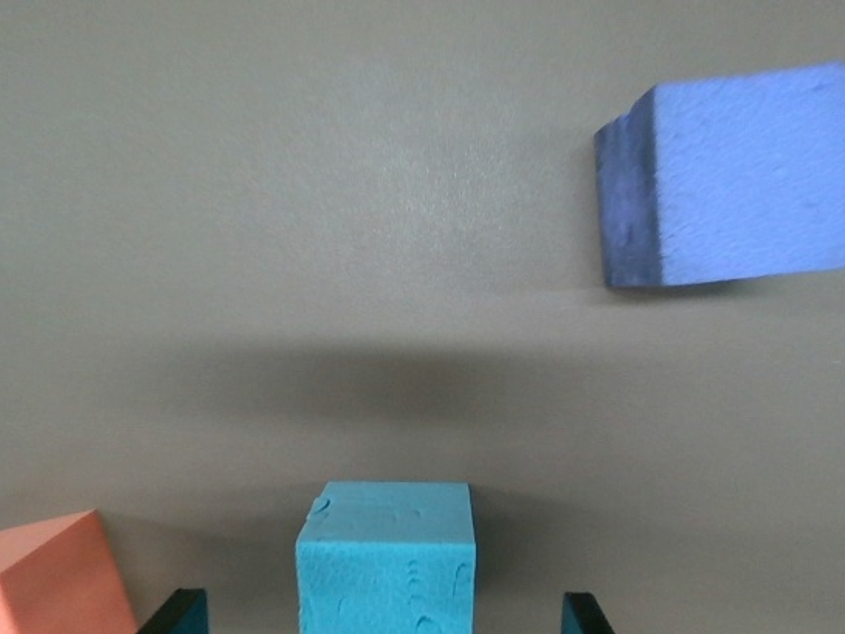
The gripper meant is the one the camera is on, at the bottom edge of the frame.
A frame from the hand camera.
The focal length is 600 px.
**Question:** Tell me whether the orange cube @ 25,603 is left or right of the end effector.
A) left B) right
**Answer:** A)

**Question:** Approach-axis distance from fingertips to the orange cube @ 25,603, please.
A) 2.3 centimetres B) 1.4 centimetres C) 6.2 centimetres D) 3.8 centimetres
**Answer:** D)

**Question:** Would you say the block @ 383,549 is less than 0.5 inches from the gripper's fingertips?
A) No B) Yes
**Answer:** A)

